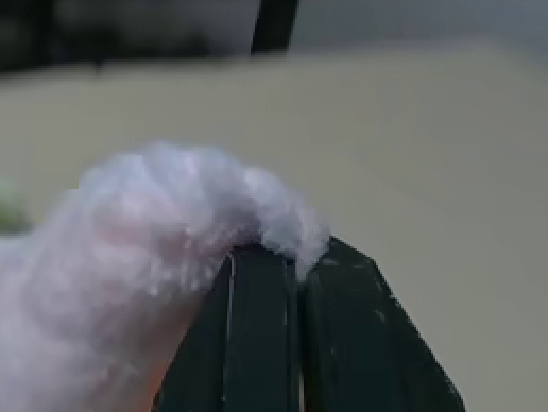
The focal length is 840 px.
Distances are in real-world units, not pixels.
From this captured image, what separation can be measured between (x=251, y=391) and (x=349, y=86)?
82.9 centimetres

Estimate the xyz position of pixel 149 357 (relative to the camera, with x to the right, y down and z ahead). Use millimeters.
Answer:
(-19, 23, 126)

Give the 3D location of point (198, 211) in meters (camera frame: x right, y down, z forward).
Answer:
(-0.011, 0.001, 0.118)

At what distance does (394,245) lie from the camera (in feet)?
2.090

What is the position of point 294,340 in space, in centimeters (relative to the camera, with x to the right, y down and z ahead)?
(0.2, 1.6, 10.2)

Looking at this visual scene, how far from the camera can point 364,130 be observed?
0.809 meters

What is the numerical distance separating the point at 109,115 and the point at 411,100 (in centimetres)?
34.0

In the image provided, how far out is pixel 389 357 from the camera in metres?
0.097

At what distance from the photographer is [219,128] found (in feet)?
2.443

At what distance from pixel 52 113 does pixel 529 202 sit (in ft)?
1.380

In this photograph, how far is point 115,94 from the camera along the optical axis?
763mm

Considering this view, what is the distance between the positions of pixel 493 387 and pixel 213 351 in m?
0.448

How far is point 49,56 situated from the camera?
2141mm

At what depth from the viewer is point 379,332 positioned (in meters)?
0.102

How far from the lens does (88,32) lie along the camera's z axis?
2.375m

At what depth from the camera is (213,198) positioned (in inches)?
4.67
